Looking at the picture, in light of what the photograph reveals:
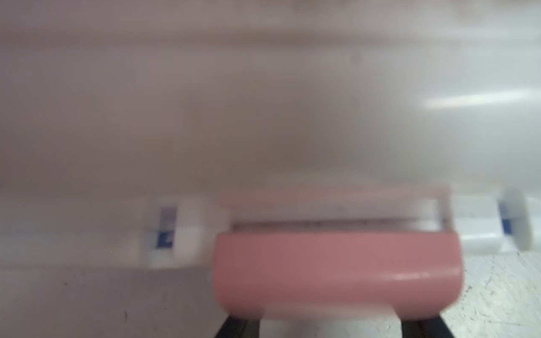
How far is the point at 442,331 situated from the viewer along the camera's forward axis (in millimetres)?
67

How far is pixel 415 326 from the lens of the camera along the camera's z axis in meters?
0.071

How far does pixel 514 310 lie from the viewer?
12.1cm

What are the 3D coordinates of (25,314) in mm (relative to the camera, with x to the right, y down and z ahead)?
(-104, 59, 155)

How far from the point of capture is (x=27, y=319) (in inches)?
6.08

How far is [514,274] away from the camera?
0.124 meters

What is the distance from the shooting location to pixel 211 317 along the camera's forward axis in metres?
0.143

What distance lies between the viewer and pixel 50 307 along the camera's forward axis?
0.154 m

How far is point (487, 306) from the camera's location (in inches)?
4.87

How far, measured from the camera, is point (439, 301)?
57mm

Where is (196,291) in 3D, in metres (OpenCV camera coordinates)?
(-0.032, 0.052, 0.146)

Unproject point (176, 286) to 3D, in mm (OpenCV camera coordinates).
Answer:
(-41, 50, 148)
